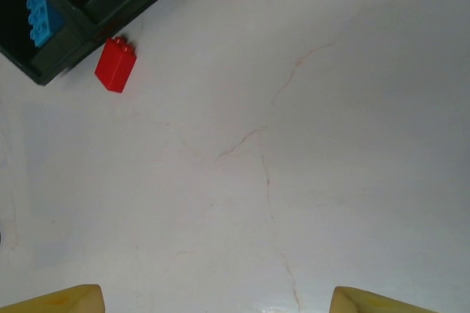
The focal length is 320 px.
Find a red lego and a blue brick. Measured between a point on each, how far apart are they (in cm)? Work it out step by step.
Red lego: at (118, 58), depth ≈ 28.5 cm
Blue brick: at (44, 19), depth ≈ 30.8 cm
Difference across the image ≈ 9.3 cm
Depth difference = 30.8 − 28.5 = 2.3 cm
Total distance = √(difference across the image² + depth difference²) = √(9.3² + 2.3²) = 9.6 cm
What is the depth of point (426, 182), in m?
0.152
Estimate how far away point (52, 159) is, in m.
0.409
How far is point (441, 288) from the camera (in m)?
0.150
